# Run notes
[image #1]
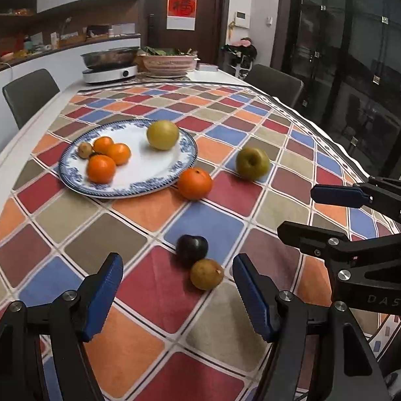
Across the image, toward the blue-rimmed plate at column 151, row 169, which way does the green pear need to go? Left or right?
left
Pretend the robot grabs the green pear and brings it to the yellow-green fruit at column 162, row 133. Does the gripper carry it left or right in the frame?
left
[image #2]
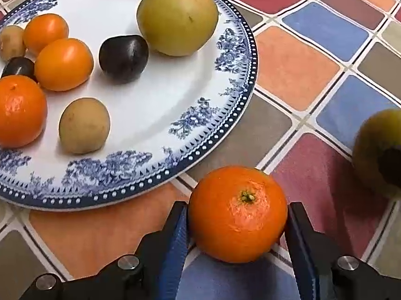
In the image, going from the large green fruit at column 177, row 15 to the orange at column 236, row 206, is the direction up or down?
down
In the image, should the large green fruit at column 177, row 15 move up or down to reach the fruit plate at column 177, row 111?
down
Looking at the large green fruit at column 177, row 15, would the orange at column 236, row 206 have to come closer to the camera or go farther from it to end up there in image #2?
farther
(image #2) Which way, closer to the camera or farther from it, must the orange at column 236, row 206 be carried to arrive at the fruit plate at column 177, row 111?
farther
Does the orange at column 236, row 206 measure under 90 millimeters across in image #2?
Yes.
